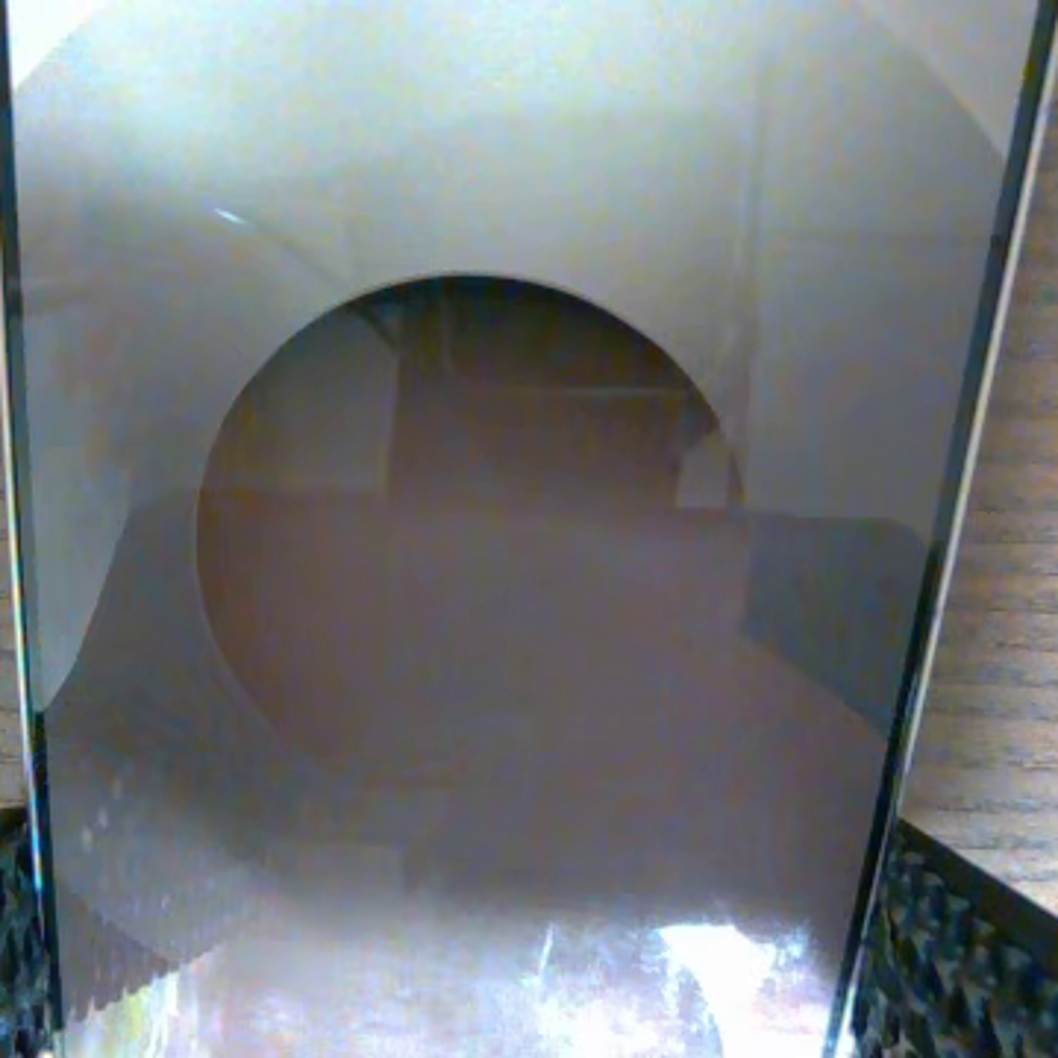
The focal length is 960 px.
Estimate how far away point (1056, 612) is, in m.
0.087
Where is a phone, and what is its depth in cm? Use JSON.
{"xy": [504, 289], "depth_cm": 7.5}
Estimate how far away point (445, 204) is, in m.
0.072
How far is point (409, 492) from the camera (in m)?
0.080
